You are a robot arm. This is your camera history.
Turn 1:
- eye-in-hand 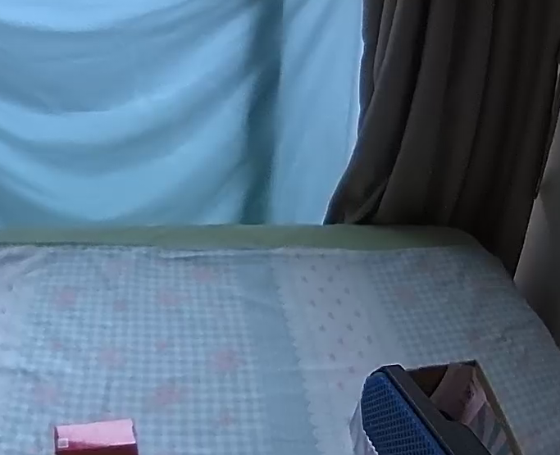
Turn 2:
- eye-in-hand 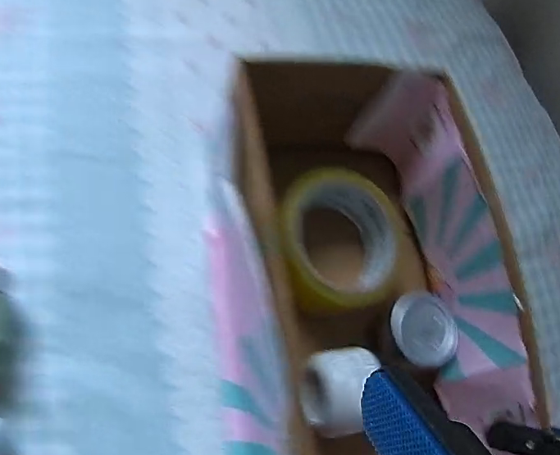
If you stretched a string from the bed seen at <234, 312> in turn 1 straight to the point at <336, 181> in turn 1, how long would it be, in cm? 55.2 centimeters
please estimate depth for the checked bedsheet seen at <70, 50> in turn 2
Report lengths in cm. 39.4 centimeters
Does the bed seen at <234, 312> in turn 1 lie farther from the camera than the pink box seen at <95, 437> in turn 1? Yes
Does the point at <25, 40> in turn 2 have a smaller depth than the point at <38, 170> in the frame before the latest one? Yes
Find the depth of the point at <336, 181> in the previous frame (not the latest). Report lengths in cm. 129.0 centimeters
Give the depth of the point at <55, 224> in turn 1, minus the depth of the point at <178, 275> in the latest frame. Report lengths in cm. 85.2 centimeters
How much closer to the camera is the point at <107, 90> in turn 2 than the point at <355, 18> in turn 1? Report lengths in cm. 69.0 centimeters
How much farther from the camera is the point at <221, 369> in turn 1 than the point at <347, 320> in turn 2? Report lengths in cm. 37.5 centimeters
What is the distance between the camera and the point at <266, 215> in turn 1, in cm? 131.3 centimeters
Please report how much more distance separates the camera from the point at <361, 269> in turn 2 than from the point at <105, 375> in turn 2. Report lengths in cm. 8.9 centimeters
